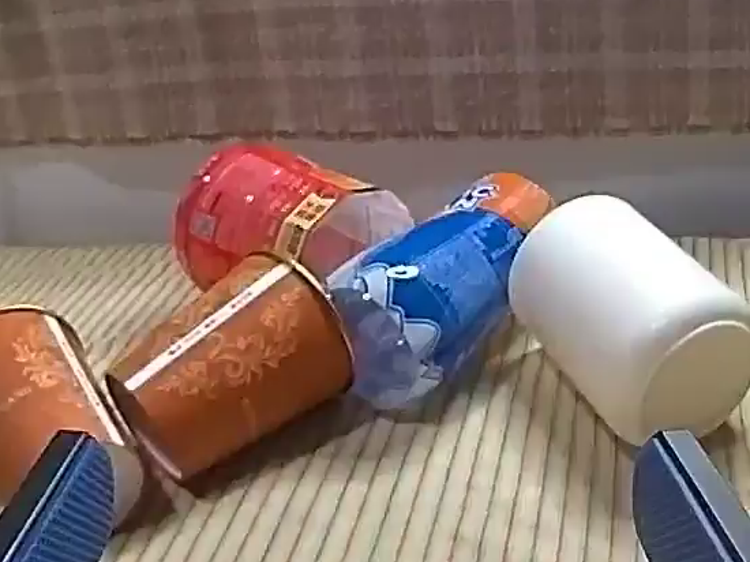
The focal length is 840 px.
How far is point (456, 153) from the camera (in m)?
0.479
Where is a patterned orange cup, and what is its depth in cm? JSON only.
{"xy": [242, 370], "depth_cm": 31.0}
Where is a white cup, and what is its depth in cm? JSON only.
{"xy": [630, 315], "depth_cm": 29.5}
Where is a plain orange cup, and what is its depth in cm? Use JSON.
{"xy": [10, 390], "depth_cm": 28.6}
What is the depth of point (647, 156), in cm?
46.1
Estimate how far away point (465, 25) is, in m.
0.446
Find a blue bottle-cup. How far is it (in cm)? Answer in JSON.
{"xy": [432, 302], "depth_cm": 33.5}
